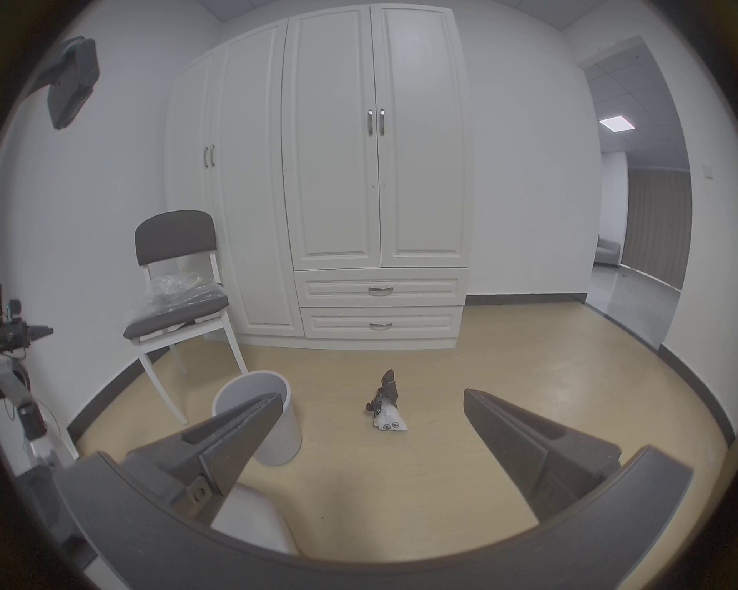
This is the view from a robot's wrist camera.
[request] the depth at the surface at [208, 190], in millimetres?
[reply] 736 millimetres.
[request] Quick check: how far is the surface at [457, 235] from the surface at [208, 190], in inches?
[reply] 46.9 inches.
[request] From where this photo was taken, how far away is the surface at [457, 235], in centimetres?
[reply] 78.4 centimetres.
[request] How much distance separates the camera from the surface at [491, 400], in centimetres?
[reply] 7.2 centimetres.
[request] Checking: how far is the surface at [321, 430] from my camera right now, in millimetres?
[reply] 604 millimetres.
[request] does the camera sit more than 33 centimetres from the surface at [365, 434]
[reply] Yep.
